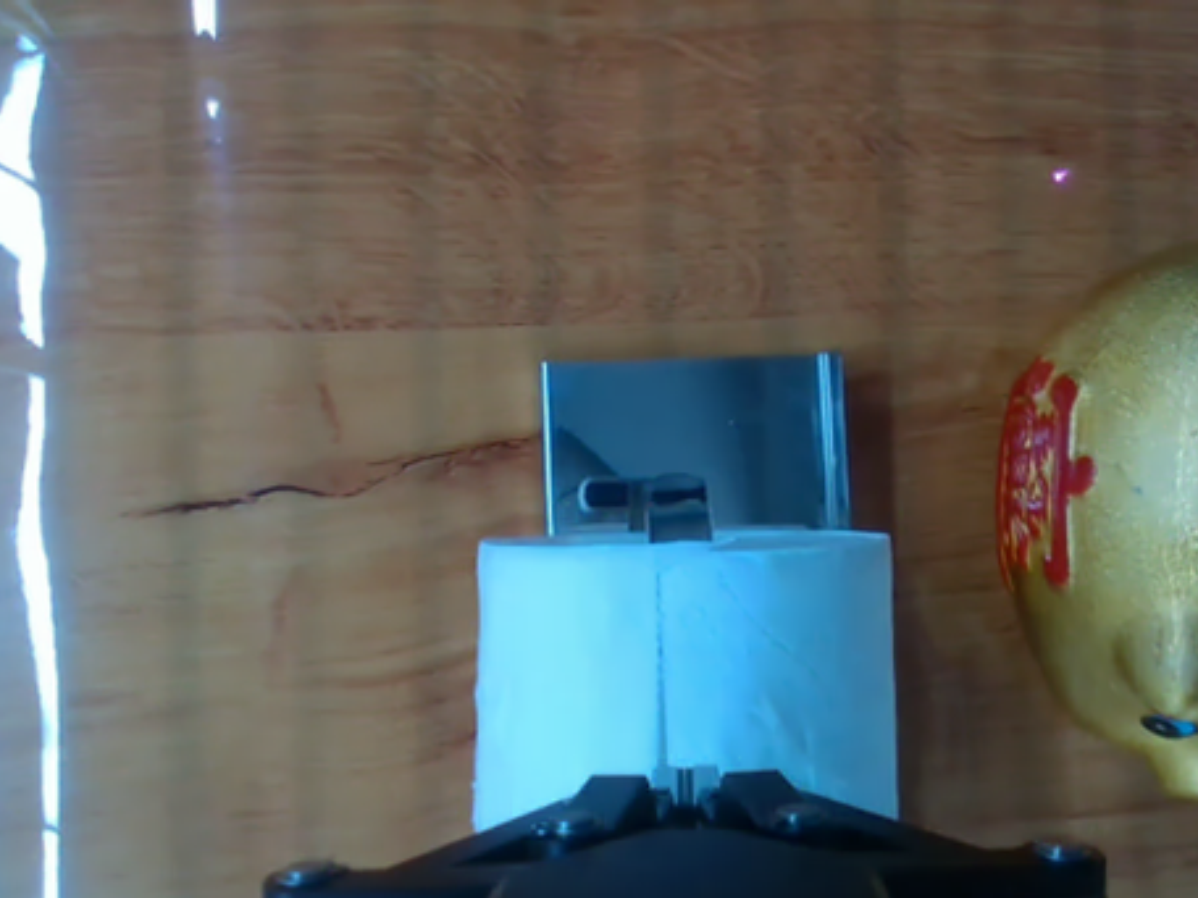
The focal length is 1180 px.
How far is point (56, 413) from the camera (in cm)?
38.9
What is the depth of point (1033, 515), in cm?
33.2
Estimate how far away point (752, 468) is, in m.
0.39
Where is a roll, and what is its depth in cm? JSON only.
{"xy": [689, 655], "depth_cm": 28.3}
